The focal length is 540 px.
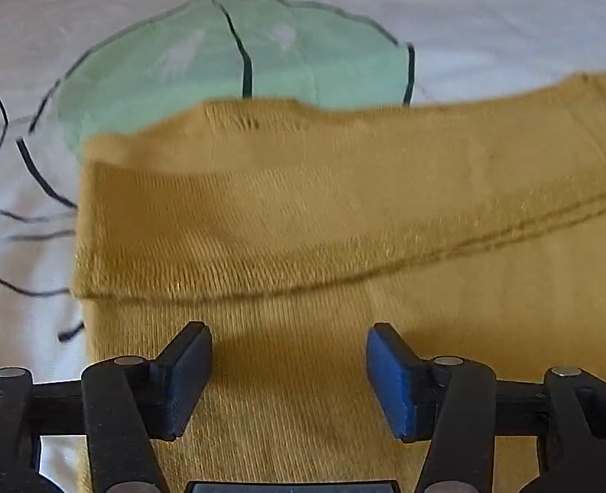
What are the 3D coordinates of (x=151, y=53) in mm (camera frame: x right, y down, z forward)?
(-103, -130, 338)

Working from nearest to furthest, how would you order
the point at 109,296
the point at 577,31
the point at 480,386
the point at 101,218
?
1. the point at 480,386
2. the point at 109,296
3. the point at 101,218
4. the point at 577,31

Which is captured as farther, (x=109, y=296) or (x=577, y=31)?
(x=577, y=31)

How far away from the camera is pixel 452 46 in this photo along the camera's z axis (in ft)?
1.092

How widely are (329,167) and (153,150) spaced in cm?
8.4

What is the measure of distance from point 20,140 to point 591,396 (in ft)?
0.954

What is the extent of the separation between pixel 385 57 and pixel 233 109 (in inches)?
4.31

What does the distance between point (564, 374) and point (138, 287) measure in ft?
0.450

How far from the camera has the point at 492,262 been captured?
19.2cm

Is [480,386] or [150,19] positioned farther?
[150,19]

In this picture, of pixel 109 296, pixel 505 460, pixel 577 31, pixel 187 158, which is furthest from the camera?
pixel 577 31

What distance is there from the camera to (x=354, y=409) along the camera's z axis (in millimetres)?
154

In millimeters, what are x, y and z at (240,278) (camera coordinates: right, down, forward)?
(-21, 11, 185)

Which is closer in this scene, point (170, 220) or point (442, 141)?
point (170, 220)

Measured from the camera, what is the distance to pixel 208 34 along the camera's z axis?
1.171ft

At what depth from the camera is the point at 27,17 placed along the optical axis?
39.6 centimetres

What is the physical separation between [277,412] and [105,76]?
0.256m

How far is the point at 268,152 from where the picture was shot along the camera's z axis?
0.244 meters

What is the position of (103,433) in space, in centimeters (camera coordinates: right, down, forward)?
(-3.0, 2.9, 7.5)

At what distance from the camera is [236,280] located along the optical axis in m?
0.184

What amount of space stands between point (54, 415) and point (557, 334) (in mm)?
152

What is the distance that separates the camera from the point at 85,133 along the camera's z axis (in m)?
0.269

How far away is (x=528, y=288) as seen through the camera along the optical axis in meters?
0.182
